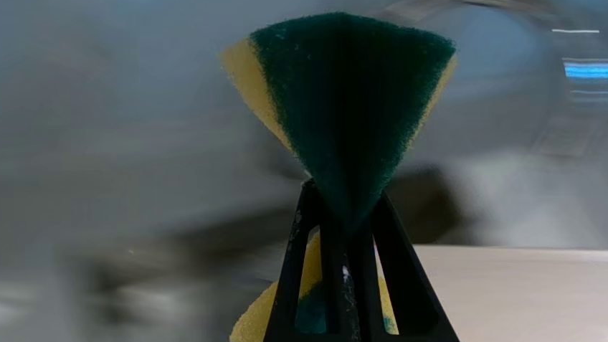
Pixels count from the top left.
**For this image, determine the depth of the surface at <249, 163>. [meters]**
Measured from the camera, the surface at <249, 163> is 0.570 m away.

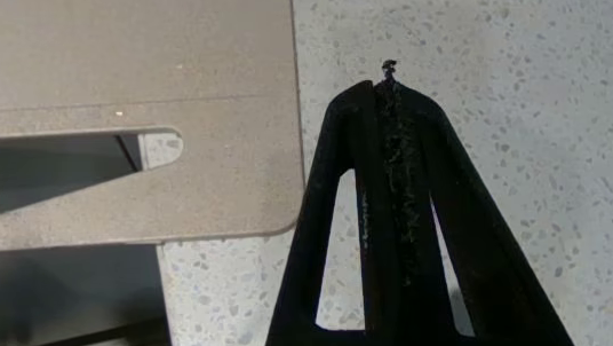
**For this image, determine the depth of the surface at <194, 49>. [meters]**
Measured from the camera, the surface at <194, 49> is 0.338 m away.

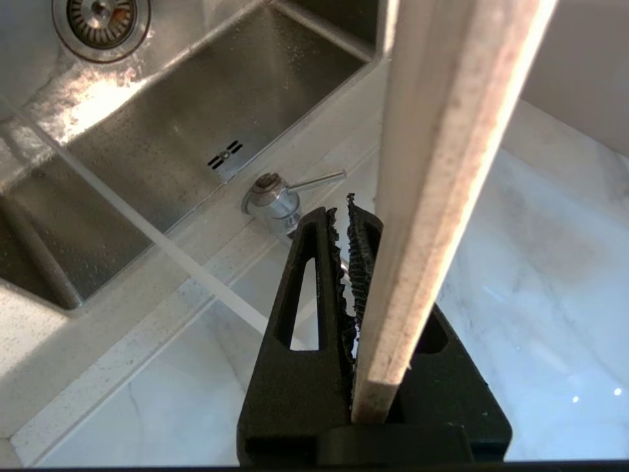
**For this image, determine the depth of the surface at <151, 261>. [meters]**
Measured from the camera, the surface at <151, 261> is 0.478 m away.

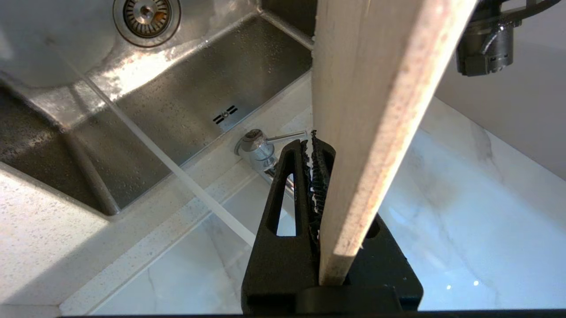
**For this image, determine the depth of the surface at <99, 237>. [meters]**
Measured from the camera, the surface at <99, 237> is 0.435 m away.

